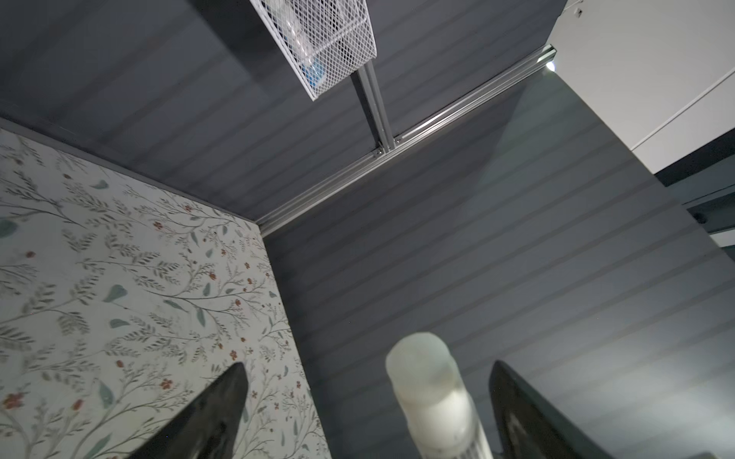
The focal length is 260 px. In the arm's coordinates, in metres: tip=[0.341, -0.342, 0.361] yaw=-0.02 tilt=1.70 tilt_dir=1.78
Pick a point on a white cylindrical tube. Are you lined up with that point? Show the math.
White cylindrical tube: pixel (435, 400)
Going straight down, the gripper lands at: (365, 378)
Error right in the image ≈ 0.006 m
Error up in the image ≈ -0.015 m
Image right, in the arm's axes = (cos(yaw), sin(yaw)) = (cos(-0.02), sin(-0.02)) = (1.000, -0.020)
Image up, in the arm's axes = (-sin(yaw), cos(yaw)) = (0.020, 1.000)
Move = error right × image right + error up × image up = 0.006 × (1.000, -0.020) + (-0.015) × (0.020, 1.000) = (0.006, -0.015) m
Target = tip + move = (0.341, -0.342) + (0.006, -0.015) = (0.347, -0.357) m
Length of the move = √(0.006² + (-0.015)²) = 0.016 m
Lined up (within 0.02 m)? 0.016 < 0.02, so yes
